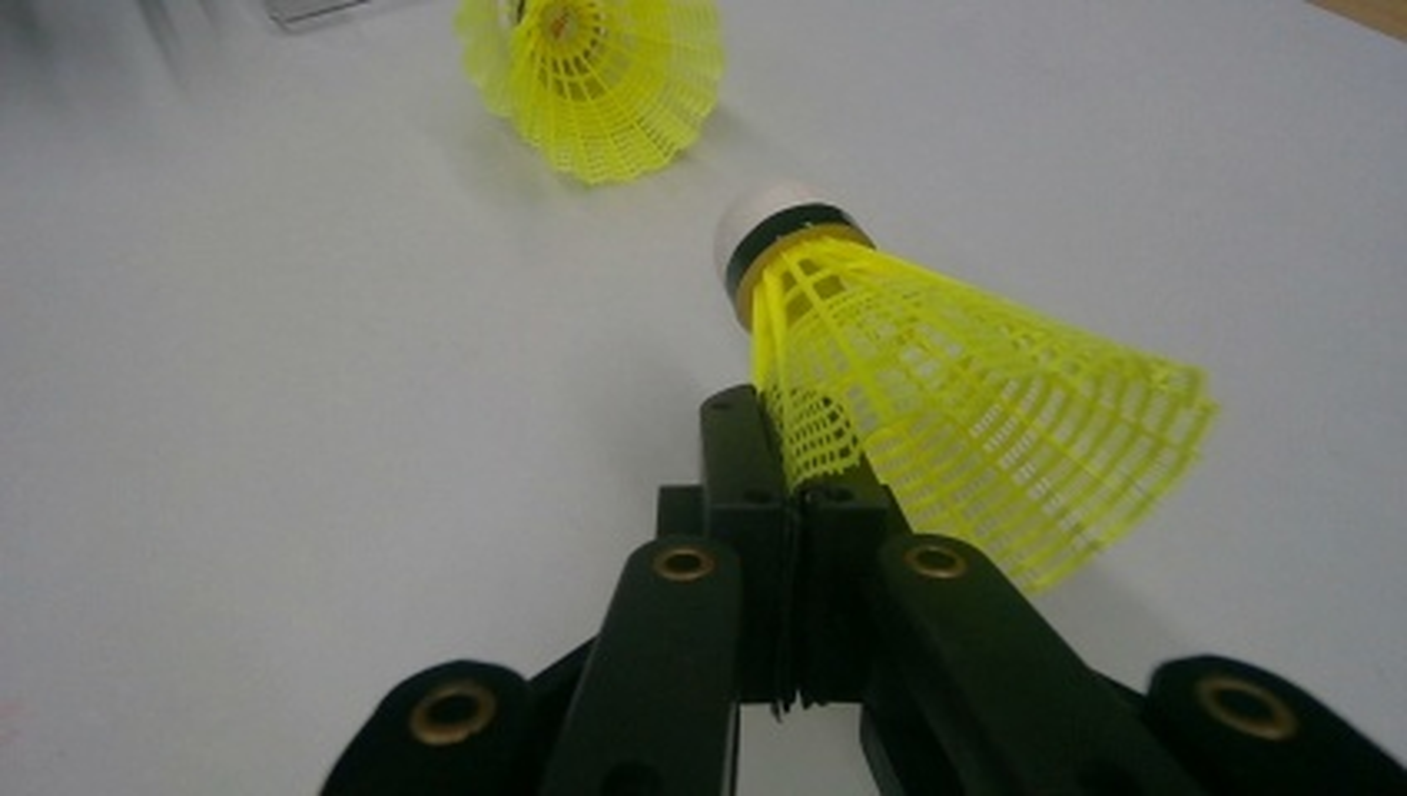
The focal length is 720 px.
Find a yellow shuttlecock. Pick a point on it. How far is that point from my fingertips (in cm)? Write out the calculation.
Where the fingertips would meet: pixel (759, 440), depth ≈ 11.2 cm
Yellow shuttlecock: pixel (598, 71), depth ≈ 24.0 cm
Forward = object depth - fingertip depth = 24.0 - 11.2 = 12.8 cm
Right of the fingertips ≈ -4.3 cm
Down from the fingertips ≈ -11.6 cm
Distance = sqrt(forward^2 + right^2 + down^2) = sqrt(12.8^2 + (-4.3)^2 + (-11.6)^2) = 17.8 cm
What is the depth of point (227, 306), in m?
0.195
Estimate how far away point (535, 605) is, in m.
0.147
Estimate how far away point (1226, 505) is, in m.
0.159
